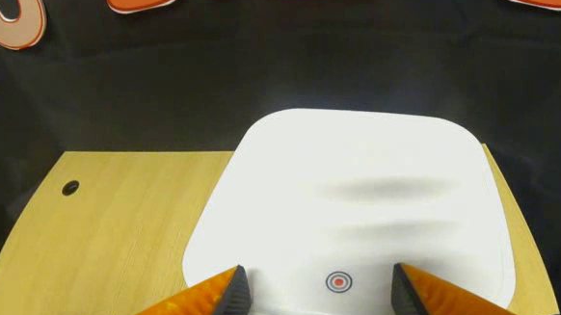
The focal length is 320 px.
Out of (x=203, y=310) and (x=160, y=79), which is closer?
(x=203, y=310)

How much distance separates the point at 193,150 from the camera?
2.153ft

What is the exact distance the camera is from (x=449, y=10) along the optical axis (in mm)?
297

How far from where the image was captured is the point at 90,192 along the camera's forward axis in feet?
1.985

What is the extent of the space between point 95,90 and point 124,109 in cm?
7.5

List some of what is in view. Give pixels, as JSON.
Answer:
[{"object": "rounded-square bin lid", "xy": [351, 211]}]

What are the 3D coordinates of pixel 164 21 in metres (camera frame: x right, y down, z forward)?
(-0.160, -0.200, 0.356)

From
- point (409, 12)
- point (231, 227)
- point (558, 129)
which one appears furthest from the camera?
point (558, 129)

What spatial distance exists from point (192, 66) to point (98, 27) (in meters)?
0.169

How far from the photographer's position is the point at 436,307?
0.314 ft

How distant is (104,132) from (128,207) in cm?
21.0

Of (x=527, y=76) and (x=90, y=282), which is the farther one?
(x=90, y=282)

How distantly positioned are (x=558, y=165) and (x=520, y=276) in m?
0.303

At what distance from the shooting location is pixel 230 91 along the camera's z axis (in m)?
0.474

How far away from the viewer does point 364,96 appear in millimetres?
454

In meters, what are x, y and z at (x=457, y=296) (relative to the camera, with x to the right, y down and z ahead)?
(0.070, 0.067, 0.101)

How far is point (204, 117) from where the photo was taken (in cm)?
54.3

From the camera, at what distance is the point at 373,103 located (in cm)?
46.5
